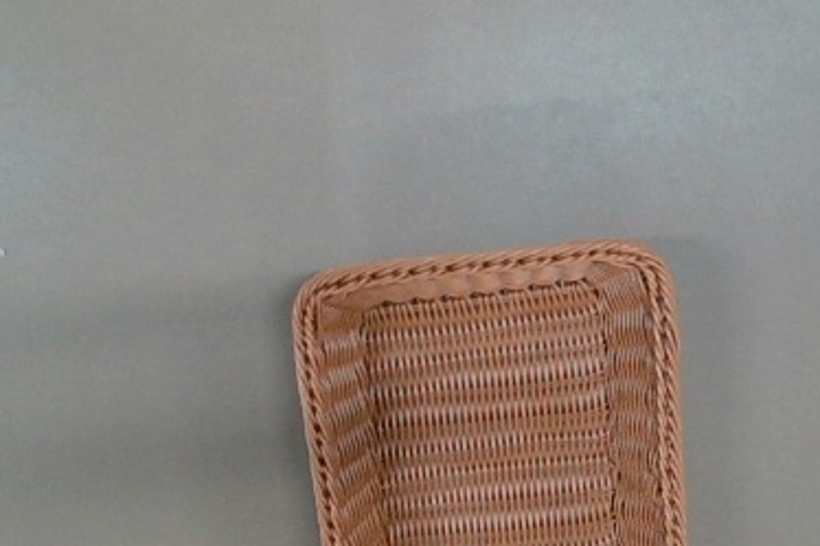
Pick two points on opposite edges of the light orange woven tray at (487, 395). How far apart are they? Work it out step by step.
True size: about 24.1 cm
Edges: (318, 511), (680, 476)
Size in the image = sqrt((680 - 318)^2 + (511 - 476)^2) = 364 px
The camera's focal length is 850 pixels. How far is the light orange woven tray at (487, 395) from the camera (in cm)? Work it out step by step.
Distance = focal length * true size / size in the image = 850 * 24.1 / 364 = 56.3 cm
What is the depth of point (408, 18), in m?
0.565
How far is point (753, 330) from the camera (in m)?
0.601
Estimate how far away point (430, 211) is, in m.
0.586
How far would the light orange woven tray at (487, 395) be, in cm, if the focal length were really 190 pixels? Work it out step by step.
Distance = focal length * true size / size in the image = 190 * 24.1 / 364 = 12.6 cm
